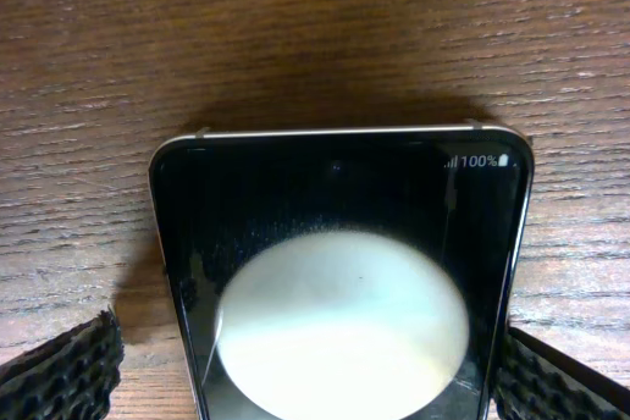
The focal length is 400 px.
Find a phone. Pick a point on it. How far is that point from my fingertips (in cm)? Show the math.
Where the fingertips would meet: at (307, 344), depth ≈ 9.5 cm
Phone: at (340, 230), depth ≈ 7.7 cm
Ahead = object depth − fingertip depth = 7.7 − 9.5 = -1.8 cm
Right of the fingertips ≈ 0.6 cm
Down from the fingertips ≈ -2.9 cm
Total distance = √(ahead² + right² + down²) = √((-1.8)² + 0.6² + (-2.9)²) = 3.5 cm
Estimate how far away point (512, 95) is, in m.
0.074
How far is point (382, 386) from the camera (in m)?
0.087
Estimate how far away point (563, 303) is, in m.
0.091
